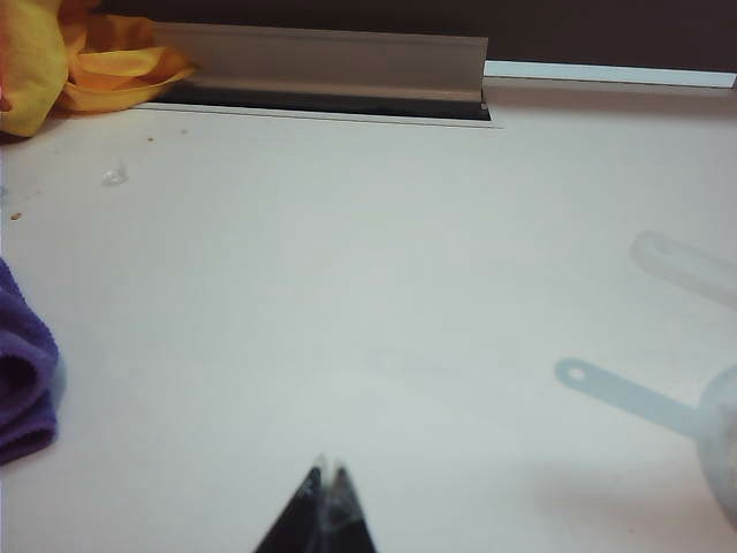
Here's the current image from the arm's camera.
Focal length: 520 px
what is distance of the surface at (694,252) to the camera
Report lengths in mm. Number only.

357

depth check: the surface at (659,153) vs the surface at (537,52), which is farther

surface at (537,52)

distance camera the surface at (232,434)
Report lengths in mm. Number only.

236

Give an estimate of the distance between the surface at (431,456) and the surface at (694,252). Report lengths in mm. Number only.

249

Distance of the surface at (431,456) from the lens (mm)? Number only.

230

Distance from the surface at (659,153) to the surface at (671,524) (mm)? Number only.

366

